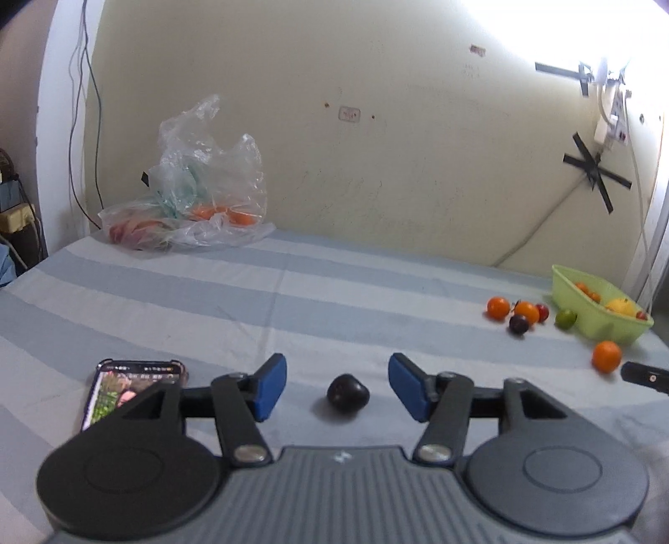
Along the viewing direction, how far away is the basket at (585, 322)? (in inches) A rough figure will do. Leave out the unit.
14
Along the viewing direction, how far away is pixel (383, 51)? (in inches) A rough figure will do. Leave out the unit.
16
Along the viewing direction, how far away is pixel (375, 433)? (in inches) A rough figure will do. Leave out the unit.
8
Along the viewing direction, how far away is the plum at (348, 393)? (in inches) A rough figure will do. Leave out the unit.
8
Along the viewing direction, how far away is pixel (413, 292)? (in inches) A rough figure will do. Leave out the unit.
15
